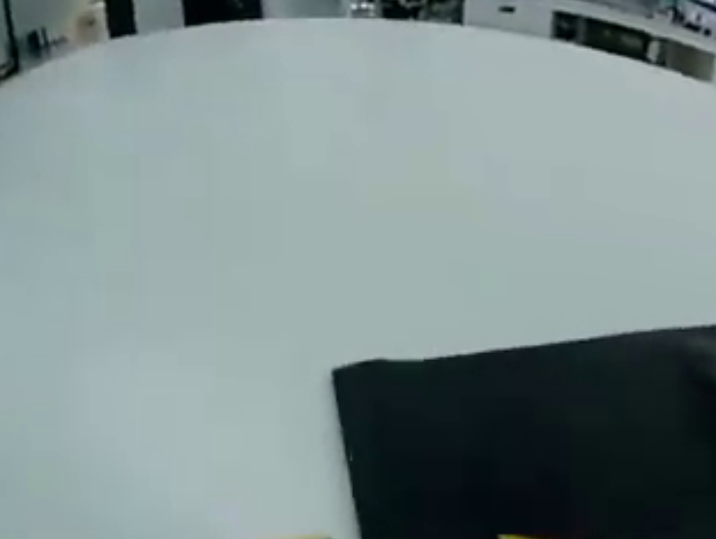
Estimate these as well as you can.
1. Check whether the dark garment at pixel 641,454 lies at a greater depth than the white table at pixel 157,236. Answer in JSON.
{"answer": false}
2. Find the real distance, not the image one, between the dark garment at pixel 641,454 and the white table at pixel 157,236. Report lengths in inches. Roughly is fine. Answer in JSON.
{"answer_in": 11}
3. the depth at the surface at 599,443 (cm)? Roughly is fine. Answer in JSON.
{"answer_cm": 15}
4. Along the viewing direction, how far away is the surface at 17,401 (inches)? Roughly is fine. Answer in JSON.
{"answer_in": 7}
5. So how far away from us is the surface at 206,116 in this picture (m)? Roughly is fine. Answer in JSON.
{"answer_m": 0.45}
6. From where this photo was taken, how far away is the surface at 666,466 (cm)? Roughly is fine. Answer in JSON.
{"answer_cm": 14}
